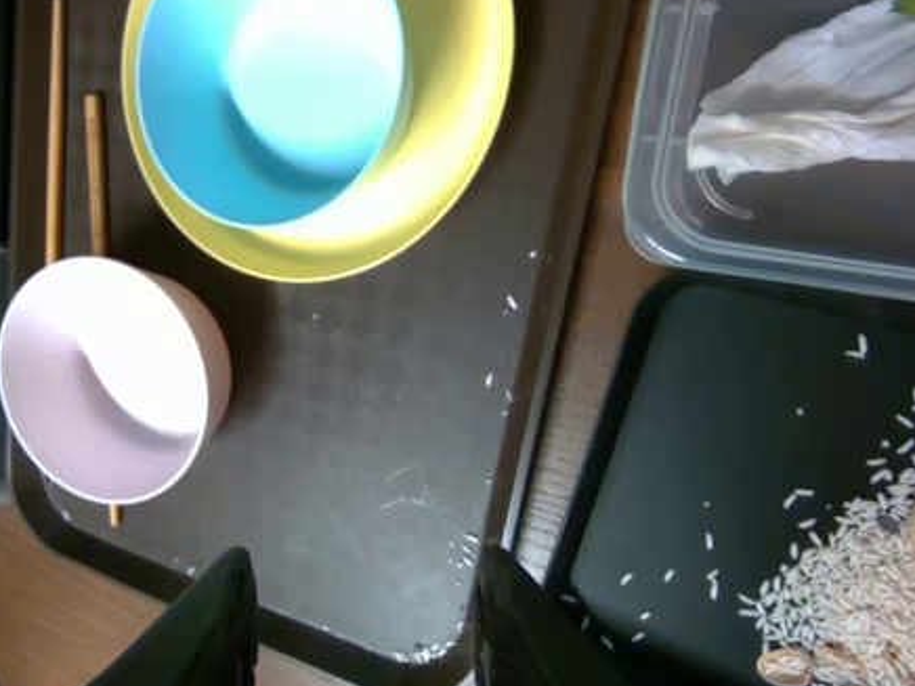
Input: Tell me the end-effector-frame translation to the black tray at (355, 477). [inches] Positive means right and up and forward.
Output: (-0.1, -4.8, 8.1)
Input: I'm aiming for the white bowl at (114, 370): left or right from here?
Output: left
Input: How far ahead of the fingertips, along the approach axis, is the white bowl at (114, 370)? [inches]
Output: 10.3
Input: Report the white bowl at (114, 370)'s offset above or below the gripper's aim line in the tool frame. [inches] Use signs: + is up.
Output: -3.6
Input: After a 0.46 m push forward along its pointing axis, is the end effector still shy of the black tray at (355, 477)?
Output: Nope
